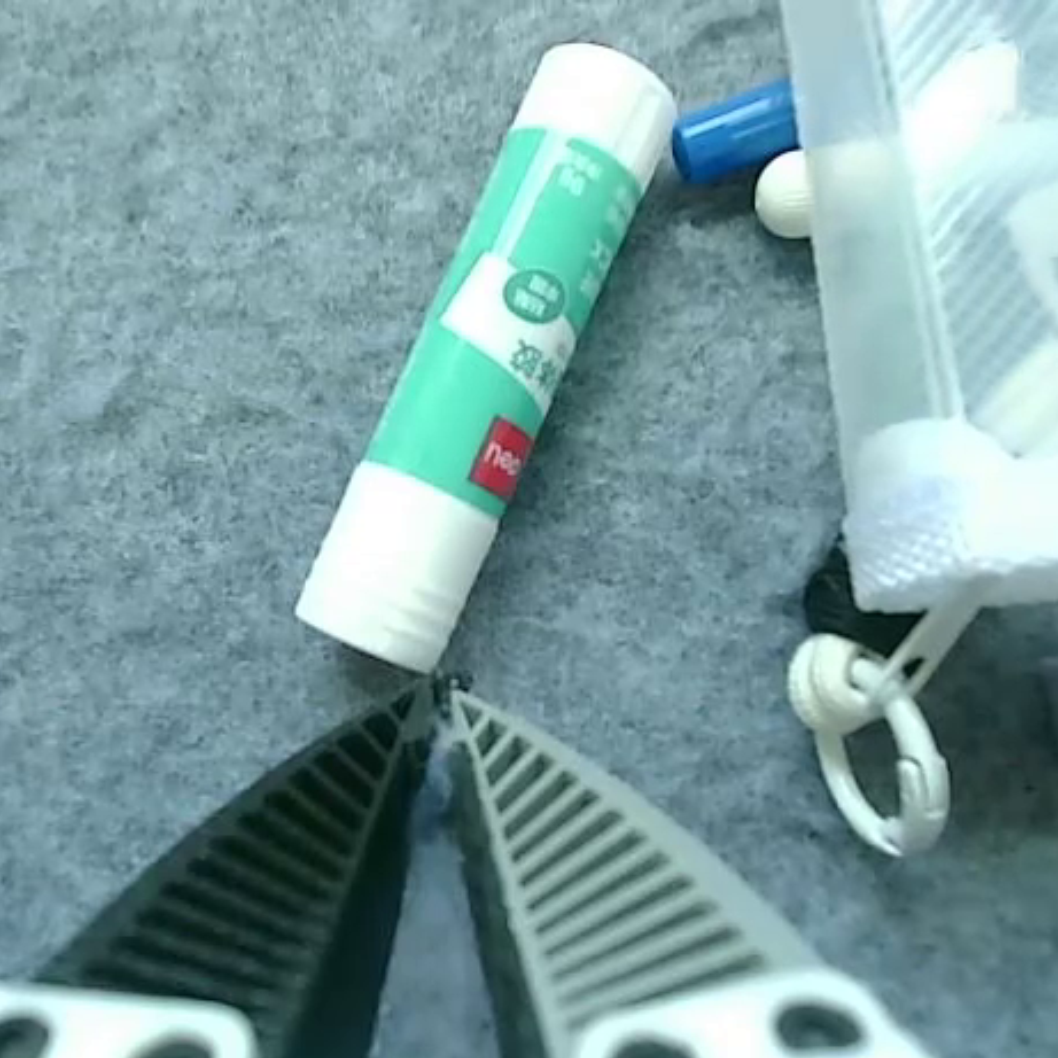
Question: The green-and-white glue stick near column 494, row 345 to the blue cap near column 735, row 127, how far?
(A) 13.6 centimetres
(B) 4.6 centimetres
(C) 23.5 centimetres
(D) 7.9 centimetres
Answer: B

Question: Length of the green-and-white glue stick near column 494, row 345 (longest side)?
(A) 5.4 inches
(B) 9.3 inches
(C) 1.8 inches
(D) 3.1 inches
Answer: D

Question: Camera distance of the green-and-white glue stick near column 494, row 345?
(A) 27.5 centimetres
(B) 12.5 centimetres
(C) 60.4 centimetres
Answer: B

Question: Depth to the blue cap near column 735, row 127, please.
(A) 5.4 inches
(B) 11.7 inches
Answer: A

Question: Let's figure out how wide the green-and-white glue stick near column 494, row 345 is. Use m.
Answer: 0.019 metres.

